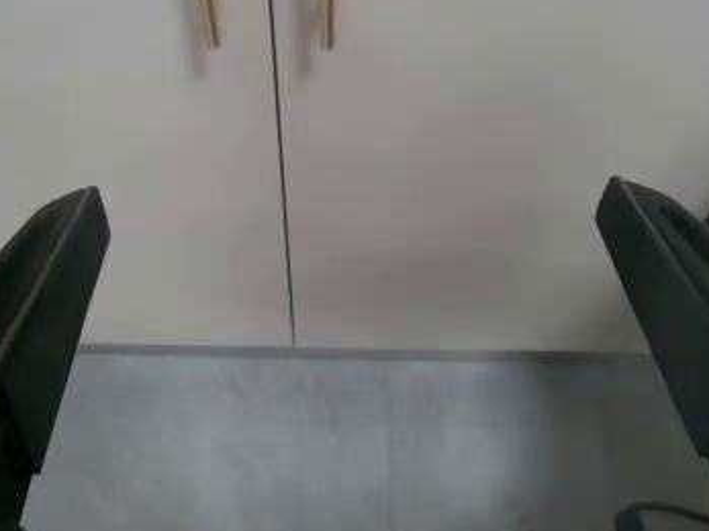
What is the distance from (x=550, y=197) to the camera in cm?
64.4

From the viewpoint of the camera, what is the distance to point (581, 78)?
0.532 metres

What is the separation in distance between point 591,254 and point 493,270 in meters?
0.103

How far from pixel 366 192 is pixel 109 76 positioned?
0.254 metres

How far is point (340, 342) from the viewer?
850mm

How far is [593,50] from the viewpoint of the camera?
1.676 feet

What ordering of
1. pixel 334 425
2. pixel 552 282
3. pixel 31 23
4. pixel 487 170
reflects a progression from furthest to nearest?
pixel 334 425, pixel 552 282, pixel 487 170, pixel 31 23

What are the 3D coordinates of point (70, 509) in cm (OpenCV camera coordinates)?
(-37.1, 31.9, 84.5)

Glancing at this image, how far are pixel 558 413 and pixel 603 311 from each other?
8.41 inches

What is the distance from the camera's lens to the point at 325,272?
2.401ft

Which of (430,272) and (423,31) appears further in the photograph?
(430,272)

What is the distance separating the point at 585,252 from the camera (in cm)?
71.6

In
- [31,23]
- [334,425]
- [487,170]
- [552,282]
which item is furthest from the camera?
[334,425]

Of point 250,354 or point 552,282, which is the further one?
point 250,354

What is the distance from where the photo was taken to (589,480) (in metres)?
0.907

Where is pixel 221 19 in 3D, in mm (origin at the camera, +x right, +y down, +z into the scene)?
(-98, -182, 472)

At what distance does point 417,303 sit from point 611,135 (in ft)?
0.976

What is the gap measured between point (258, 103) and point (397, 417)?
0.559 metres

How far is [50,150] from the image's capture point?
22.36 inches

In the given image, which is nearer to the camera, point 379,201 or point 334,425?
point 379,201

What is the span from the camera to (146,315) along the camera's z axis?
0.788 meters

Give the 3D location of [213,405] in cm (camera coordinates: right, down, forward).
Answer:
(-20.4, 20.1, 94.8)

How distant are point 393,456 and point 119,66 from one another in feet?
2.082
